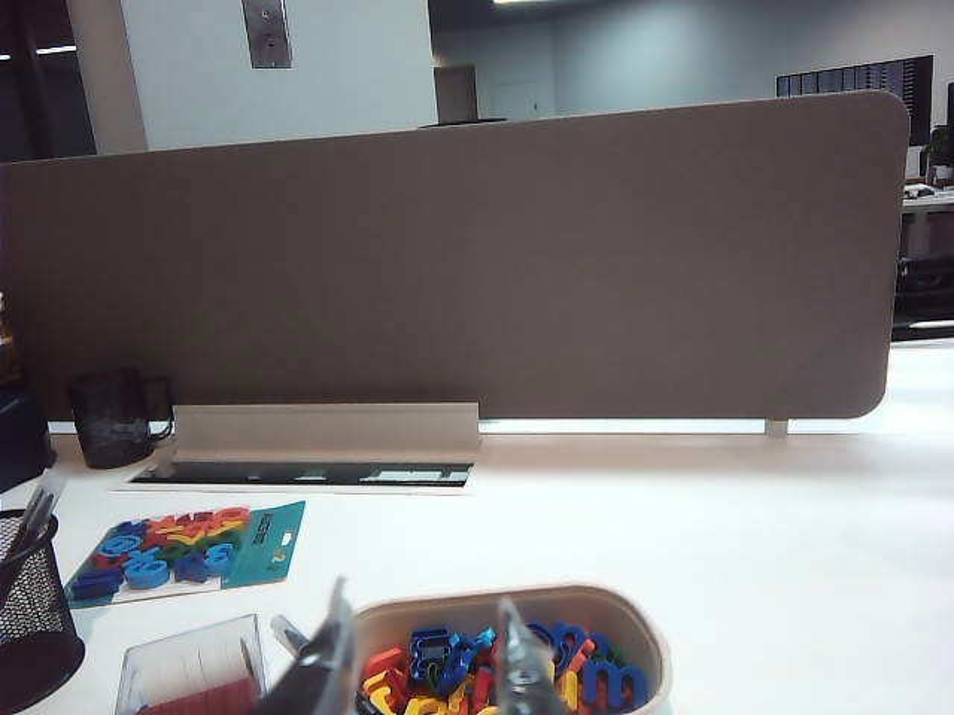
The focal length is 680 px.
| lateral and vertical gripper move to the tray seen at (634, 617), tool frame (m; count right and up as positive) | (0.09, -0.25) |
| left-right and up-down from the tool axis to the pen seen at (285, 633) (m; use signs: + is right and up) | (-0.11, -0.25) |
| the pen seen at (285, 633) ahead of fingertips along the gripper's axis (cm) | 18 |
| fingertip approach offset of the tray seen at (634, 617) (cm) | 19 |
